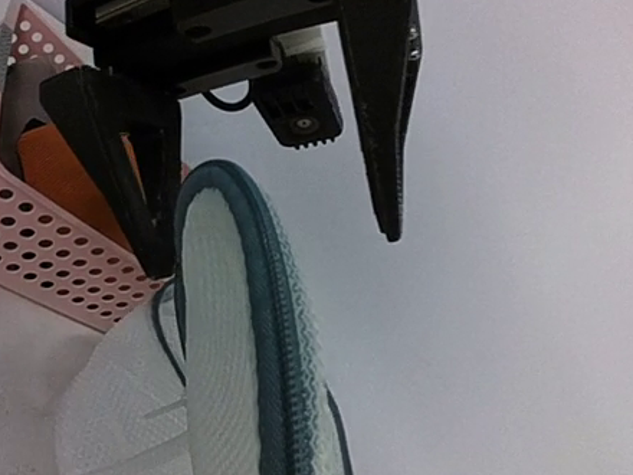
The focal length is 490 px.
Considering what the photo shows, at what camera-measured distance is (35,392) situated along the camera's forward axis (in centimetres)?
25.4

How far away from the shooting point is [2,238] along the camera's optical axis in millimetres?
237

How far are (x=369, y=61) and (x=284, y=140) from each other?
13.9 centimetres

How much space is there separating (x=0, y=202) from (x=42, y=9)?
497 millimetres

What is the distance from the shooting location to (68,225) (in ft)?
0.816

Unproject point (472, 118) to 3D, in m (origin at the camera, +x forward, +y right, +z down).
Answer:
(0.756, 0.251, -0.192)

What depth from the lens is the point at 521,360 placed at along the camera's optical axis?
2.299 ft

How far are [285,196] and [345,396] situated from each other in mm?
329

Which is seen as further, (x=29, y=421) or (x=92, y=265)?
(x=92, y=265)

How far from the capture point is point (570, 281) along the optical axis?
70.3 cm

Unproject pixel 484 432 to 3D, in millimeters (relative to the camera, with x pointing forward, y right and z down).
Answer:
(696, 262, 300)

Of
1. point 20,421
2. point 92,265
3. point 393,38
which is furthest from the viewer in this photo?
point 92,265

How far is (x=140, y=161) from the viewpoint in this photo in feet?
0.596

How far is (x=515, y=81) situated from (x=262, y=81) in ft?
2.175

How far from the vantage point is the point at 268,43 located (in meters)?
0.171

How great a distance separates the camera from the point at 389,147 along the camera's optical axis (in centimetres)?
13.5

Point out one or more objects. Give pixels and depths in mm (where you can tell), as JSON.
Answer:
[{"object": "pink lattice basket", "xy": [12, 235], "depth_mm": 239}, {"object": "orange bra", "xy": [71, 176]}]

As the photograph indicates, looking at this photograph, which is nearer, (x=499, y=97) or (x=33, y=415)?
(x=33, y=415)
